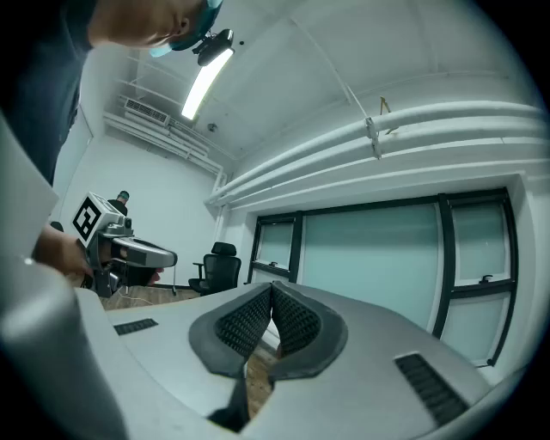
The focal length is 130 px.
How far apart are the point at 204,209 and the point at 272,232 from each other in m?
1.710

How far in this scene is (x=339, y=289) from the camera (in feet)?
4.180

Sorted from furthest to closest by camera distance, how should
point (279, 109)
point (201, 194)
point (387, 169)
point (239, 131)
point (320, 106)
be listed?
1. point (201, 194)
2. point (239, 131)
3. point (279, 109)
4. point (320, 106)
5. point (387, 169)

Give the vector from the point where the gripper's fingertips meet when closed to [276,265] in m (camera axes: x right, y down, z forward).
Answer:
(0.028, 0.704, 1.878)

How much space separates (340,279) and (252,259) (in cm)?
153.3

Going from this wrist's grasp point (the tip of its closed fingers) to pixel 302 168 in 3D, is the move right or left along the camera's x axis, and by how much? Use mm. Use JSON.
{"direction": "right", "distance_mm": 280}

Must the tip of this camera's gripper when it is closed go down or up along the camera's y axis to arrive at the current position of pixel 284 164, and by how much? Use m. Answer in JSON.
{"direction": "up", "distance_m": 0.568}

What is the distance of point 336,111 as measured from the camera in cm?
140.5

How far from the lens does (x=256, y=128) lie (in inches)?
85.93

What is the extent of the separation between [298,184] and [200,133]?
2458 mm

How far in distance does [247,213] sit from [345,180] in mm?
1704

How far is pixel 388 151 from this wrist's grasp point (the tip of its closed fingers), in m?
1.260

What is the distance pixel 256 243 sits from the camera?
2.352 meters

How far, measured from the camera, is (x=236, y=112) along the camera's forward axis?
1.847m

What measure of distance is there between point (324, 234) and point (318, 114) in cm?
179.5

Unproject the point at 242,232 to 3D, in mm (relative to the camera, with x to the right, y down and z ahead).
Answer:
(-572, 268, 2260)

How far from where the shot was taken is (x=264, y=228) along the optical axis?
7.953ft

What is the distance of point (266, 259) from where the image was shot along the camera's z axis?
2.171m

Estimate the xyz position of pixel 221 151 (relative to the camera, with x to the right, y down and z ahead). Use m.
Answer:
(-1.228, -1.506, 2.666)

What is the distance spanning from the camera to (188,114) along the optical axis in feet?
4.645

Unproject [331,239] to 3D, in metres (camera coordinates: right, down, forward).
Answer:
(0.695, 0.271, 1.516)

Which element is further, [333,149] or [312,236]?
[312,236]

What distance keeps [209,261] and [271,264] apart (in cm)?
95.9

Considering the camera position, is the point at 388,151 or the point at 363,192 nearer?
the point at 388,151

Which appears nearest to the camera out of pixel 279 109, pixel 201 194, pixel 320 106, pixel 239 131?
pixel 320 106

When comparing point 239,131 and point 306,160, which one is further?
point 239,131

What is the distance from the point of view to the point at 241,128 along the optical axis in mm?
2203
